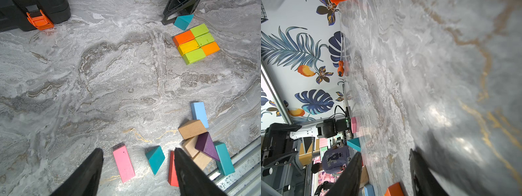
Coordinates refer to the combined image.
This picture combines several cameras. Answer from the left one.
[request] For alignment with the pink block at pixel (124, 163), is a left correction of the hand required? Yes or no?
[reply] Yes.
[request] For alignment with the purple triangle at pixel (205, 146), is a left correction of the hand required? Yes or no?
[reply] No.
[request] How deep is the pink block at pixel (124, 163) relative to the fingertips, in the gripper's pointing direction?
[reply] Around 8.1 centimeters.
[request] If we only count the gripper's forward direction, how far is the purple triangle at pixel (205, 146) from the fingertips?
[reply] Around 9.6 centimeters.
